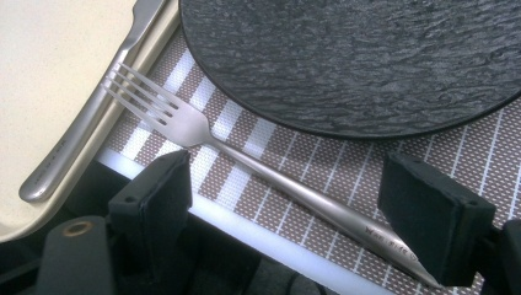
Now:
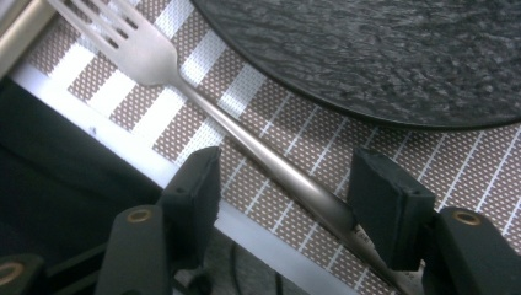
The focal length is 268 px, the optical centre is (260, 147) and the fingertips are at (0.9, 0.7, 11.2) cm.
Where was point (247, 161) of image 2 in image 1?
[272, 190]
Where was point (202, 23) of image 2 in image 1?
[222, 96]
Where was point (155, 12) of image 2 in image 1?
[189, 95]
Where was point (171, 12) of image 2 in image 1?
[200, 93]
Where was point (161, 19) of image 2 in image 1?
[194, 98]
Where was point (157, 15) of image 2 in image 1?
[191, 97]
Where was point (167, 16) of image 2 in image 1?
[198, 96]
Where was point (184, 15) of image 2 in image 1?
[209, 92]
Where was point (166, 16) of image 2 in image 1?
[197, 96]
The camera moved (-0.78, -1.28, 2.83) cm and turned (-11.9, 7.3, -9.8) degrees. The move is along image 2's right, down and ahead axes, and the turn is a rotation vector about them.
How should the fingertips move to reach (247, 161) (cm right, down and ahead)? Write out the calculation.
Same point in image 1: (272, 190)
Lens distortion: small
With the camera's turn undone = (272, 190) rotated by (11.9, -7.3, 9.8) degrees = (235, 133)
Disparity in y = 133 − 161 = -28 px
Pixels from centre = 133 − 147 = -14 px
Depth = (focal length × move down − pixels from centre × move ahead) / disparity = (268 × (-1.28) − (-14) × 2.83) / (-28) = (-343.04 − (-39.62)) / (-28) = -303.42 / (-28) = 10.8 cm
Right of the camera = (x − centre x) × depth / focal length = (247 − 260) × 10.8 / 268 = -0.5 cm
Down from the camera = (y − centre y) × depth / focal length = (161 − 147) × 10.8 / 268 = 0.6 cm
From the fingertips = (right, down, depth) − fingertips = (-0.5, 0.6, 10.8) − (0.9, 0.7, 11.2) = (-1.4, -0.1, -0.4) cm
Between the fingers? yes
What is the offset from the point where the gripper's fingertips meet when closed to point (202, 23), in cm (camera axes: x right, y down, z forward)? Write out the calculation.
Same point in image 1: (222, 96)
Lens distortion: small
With the camera's turn undone = (222, 96) rotated by (11.9, -7.3, 9.8) degrees = (198, 23)
Disparity in x = 198 − 202 = -4 px, too small to triangulate
Depth ≈ 11.7 cm
Right of the camera = (x − centre x) × depth / focal length = (202 − 260) × 11.7 / 268 = -2.5 cm
Down from the camera = (y − centre y) × depth / focal length = (23 − 147) × 11.7 / 268 = -5.4 cm
From the fingertips = (right, down, depth) − fingertips = (-2.5, -5.4, 11.7) − (0.9, 0.7, 11.2) = (-3.4, -6.1, 0.5) cm
Between the fingers? no
